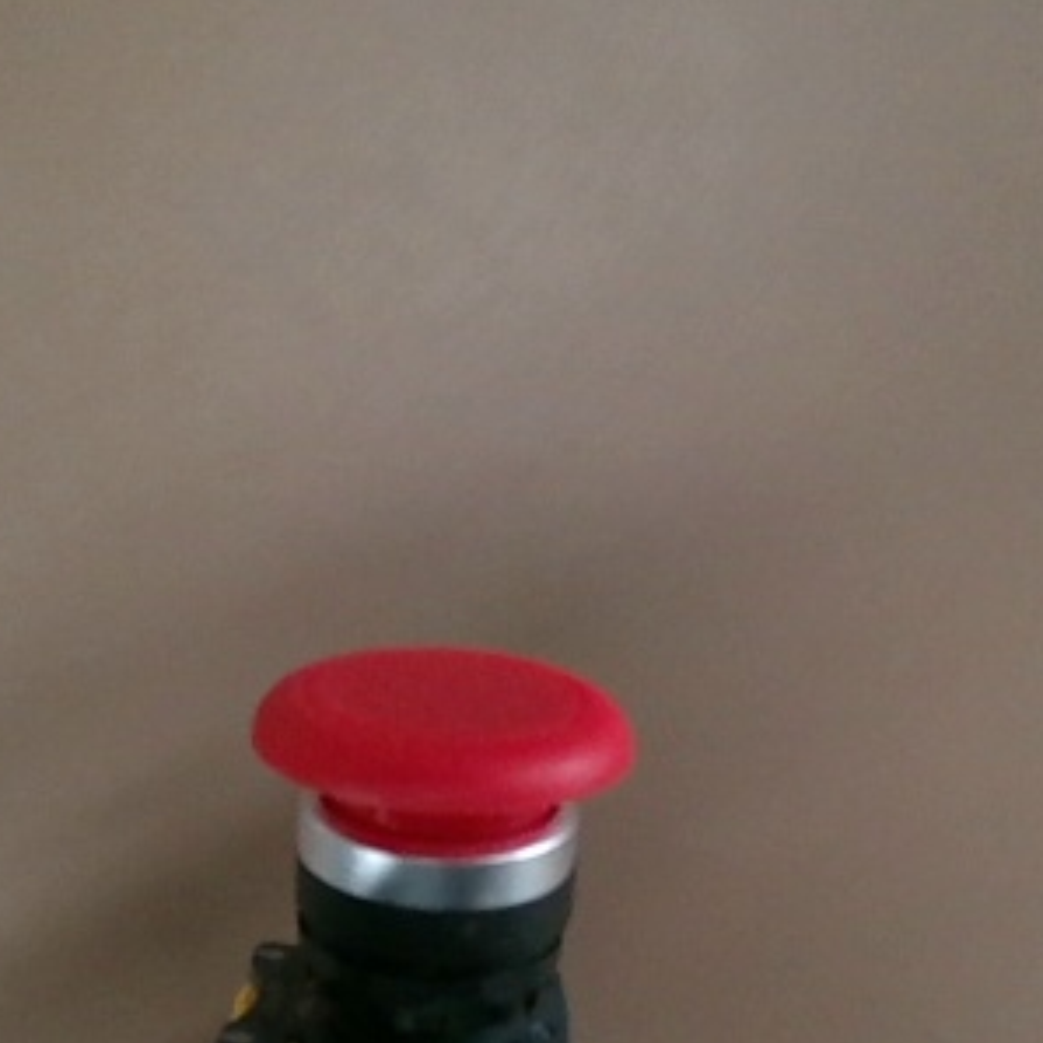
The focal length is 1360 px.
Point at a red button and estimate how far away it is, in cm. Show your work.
Pixel: (432, 747)
Edge pixels: (257, 752), (631, 752)
Apparent size = 631 - 257 = 374 px
Real size: about 4.3 cm
Depth = focal length * real size / apparent size = 1360 * 4.3 / 374 = 15.6 cm
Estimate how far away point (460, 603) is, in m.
0.430
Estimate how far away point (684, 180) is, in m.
0.409
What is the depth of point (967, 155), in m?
0.412
